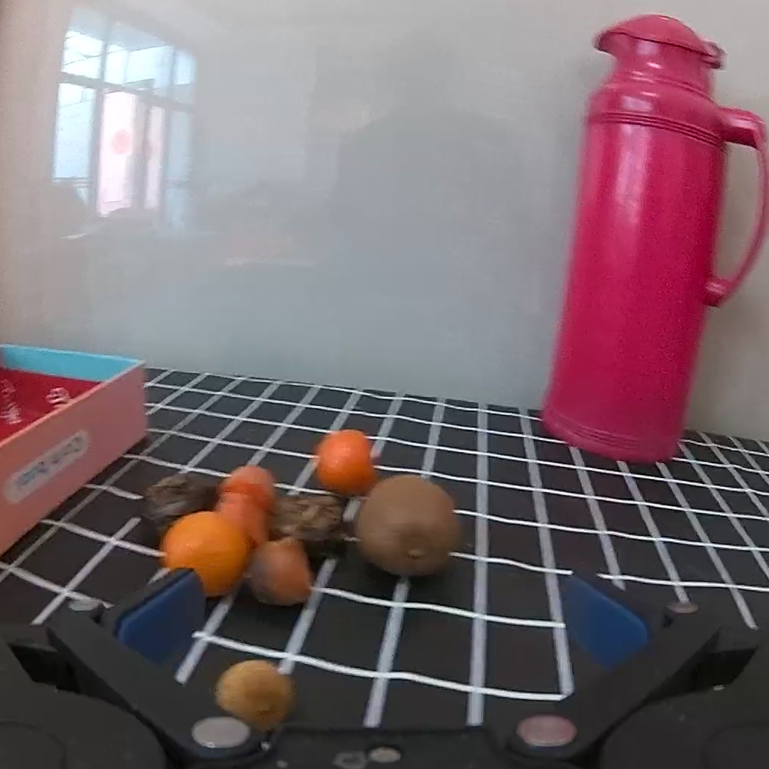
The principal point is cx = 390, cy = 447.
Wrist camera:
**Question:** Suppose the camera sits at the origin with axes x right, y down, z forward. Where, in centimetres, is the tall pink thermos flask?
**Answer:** (20.8, -12.9, 39.6)

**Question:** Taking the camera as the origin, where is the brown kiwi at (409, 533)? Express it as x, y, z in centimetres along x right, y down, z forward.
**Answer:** (1.1, 4.3, 26.0)

